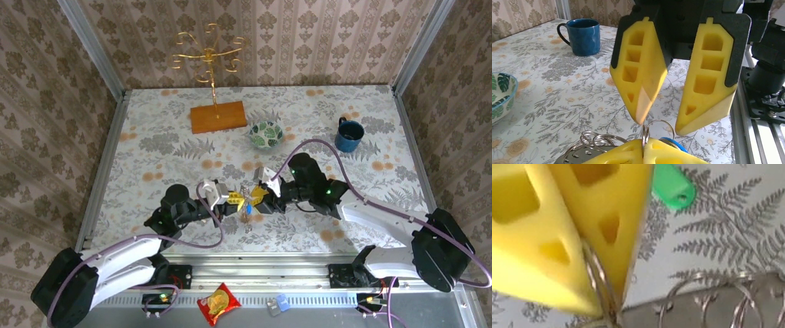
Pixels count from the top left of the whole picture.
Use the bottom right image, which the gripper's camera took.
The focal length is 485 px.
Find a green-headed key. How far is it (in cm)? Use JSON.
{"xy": [671, 182], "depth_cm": 31.5}
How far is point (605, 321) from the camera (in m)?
0.102
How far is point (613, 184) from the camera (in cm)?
10.3
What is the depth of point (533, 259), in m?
0.096
